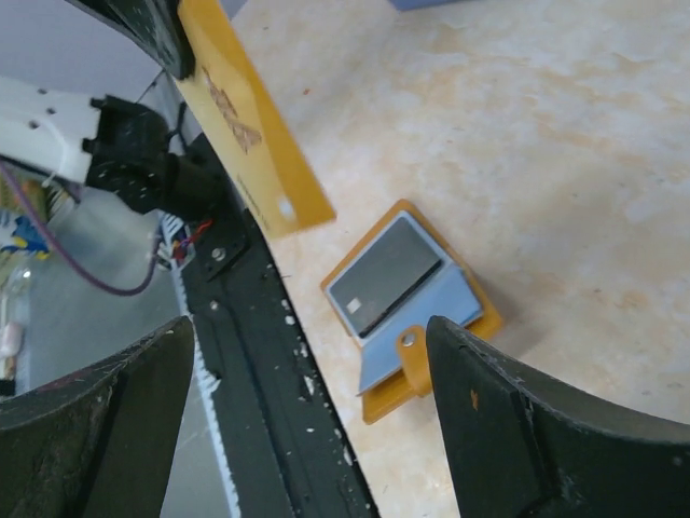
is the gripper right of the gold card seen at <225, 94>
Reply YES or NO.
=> YES
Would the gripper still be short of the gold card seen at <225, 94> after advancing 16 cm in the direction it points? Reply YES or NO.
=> NO
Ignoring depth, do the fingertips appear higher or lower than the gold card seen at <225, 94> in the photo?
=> lower
